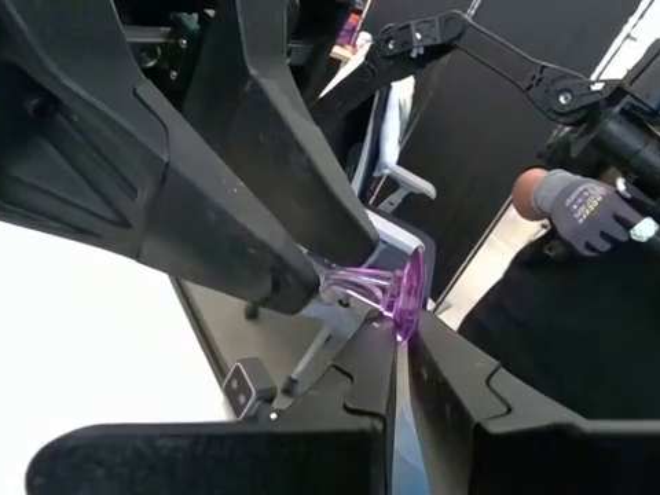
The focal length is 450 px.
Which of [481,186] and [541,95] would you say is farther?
[481,186]

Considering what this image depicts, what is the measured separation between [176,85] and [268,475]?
0.390 ft

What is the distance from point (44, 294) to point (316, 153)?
18.61 inches

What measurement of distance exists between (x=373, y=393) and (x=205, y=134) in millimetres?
95

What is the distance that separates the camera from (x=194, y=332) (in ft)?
1.696

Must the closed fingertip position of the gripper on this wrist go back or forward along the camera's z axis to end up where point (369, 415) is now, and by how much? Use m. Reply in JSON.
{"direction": "back", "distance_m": 0.050}

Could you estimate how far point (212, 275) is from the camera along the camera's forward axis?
0.094 m

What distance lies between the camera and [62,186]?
0.097 metres

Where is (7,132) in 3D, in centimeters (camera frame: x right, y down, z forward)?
(-6.1, -2.2, 8.8)

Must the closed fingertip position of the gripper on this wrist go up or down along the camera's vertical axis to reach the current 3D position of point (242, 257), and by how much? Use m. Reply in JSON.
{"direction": "up", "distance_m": 0.018}

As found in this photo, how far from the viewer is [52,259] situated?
526 mm

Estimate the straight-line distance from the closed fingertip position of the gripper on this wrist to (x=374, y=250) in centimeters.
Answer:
2.1

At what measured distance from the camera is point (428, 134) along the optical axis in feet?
7.273

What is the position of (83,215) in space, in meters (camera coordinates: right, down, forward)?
(-0.052, -0.007, 0.097)

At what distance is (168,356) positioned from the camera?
1.560 feet

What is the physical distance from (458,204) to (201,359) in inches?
72.50

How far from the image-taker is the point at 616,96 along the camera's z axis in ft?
1.235

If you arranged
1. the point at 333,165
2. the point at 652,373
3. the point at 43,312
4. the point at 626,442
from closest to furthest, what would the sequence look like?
1. the point at 626,442
2. the point at 333,165
3. the point at 43,312
4. the point at 652,373

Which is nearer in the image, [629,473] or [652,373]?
[629,473]

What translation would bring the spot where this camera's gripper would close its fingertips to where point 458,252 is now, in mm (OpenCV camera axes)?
(606, 3, 2009)

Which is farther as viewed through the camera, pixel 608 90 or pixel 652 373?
pixel 652 373

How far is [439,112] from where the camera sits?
2.174 metres

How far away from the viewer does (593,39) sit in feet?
6.776

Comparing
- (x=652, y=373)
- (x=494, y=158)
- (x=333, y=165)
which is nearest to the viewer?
(x=333, y=165)

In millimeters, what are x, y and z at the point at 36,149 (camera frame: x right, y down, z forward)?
(-59, -20, 94)

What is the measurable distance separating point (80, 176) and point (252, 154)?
0.042 m

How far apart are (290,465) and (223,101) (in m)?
0.107
